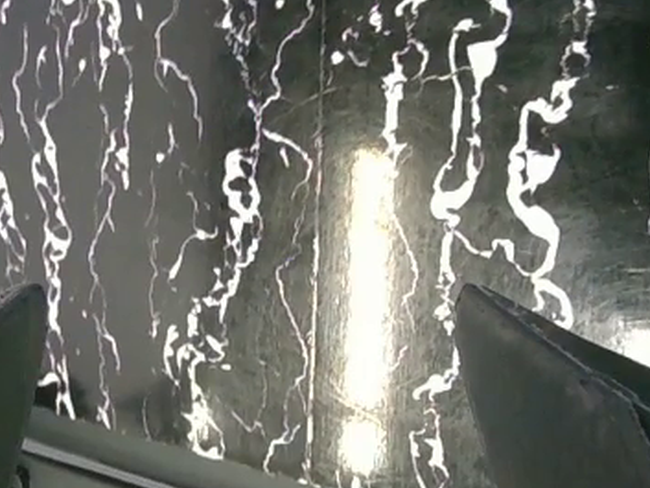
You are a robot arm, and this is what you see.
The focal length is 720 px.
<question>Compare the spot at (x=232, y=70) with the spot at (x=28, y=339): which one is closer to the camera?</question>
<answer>The spot at (x=28, y=339).</answer>
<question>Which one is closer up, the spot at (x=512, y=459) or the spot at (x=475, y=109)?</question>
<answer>The spot at (x=512, y=459).</answer>
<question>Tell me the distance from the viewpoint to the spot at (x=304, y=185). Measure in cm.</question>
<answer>42.2 cm.</answer>
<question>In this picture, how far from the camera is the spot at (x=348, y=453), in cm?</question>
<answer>43.6 cm.</answer>
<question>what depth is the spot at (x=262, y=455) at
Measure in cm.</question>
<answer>46.2 cm.</answer>
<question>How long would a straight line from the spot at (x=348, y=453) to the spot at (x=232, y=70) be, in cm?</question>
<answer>23.9 cm.</answer>
